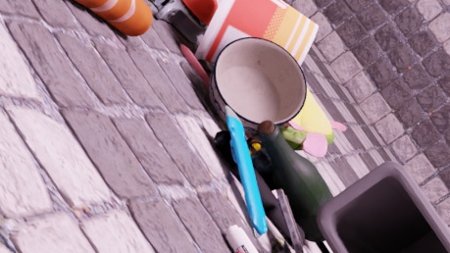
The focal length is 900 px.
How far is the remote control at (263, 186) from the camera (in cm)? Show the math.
Opposite edges: (217, 132), (290, 241)
Physical size across the view ~ 14.2 cm
Apparent size = sqrt((290 - 217)**2 + (241 - 132)**2) = 131 px
Distance from the camera = focal length * physical size / apparent size = 900 * 14.2 / 131 = 97.6 cm
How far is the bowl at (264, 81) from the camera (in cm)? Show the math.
Opposite edges: (211, 81), (306, 81)
Physical size across the view ~ 11.2 cm
Apparent size = 306 - 211 = 95 px
Distance from the camera = focal length * physical size / apparent size = 900 * 11.2 / 95 = 106.1 cm
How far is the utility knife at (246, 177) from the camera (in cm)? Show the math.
Opposite edges: (229, 107), (262, 234)
Physical size across the view ~ 13.4 cm
Apparent size = sqrt((262 - 229)**2 + (234 - 107)**2) = 131 px
Distance from the camera = focal length * physical size / apparent size = 900 * 13.4 / 131 = 92.1 cm
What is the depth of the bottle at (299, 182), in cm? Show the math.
Opposite edges: (256, 131), (323, 238)
Physical size across the view ~ 13.9 cm
Apparent size = sqrt((323 - 256)**2 + (238 - 131)**2) = 126 px
Distance from the camera = focal length * physical size / apparent size = 900 * 13.9 / 126 = 99.3 cm
